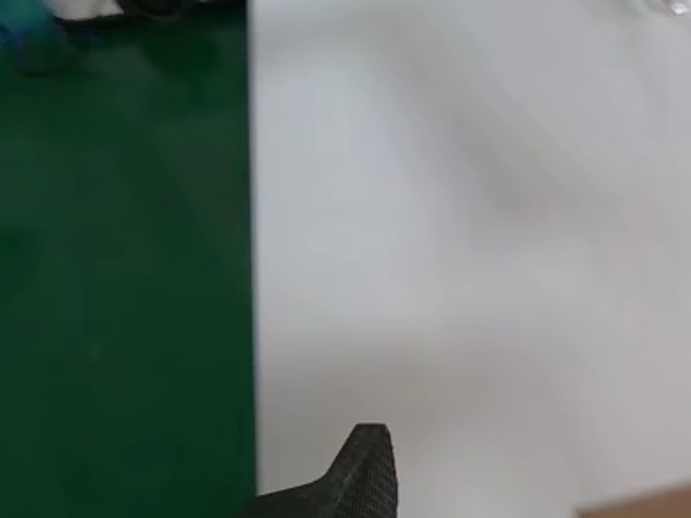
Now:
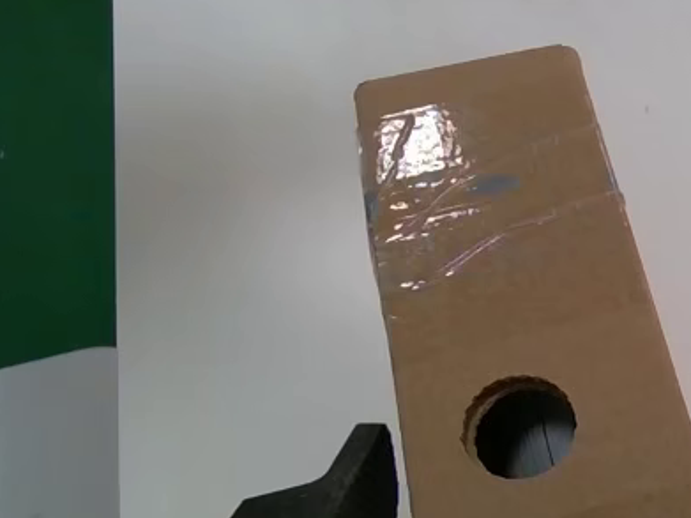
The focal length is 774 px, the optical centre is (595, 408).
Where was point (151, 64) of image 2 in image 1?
[287, 338]
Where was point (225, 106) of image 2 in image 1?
[351, 376]
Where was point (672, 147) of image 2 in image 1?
out of view
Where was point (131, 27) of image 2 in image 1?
[271, 306]
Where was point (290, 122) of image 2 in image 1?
[407, 391]
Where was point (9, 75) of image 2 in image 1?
[113, 290]
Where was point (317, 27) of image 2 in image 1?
[428, 305]
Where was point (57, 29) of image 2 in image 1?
[158, 250]
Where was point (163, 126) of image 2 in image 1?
[298, 393]
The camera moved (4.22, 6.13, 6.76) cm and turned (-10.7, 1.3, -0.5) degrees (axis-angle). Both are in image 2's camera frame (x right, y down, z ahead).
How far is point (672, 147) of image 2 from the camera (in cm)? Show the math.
In image 1: out of view, so can't triangulate
Estimated depth ≈ 45.8 cm
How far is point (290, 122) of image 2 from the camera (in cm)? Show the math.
In image 1: (407, 391)
Lens distortion: small
With the camera's turn undone = (407, 391) rotated by (10.7, -1.3, 0.5) degrees = (385, 242)
Shift in y = 242 - 122 = 120 px
Pixels from centre = 242 - 408 = -166 px
Depth = (focal length * move down - pixels from centre * move ahead) / shift = (774 * 6.13 - (-166) * 6.76) / 120 = (4744.62 - (-1122.16)) / 120 = 5866.78 / 120 = 48.9 cm
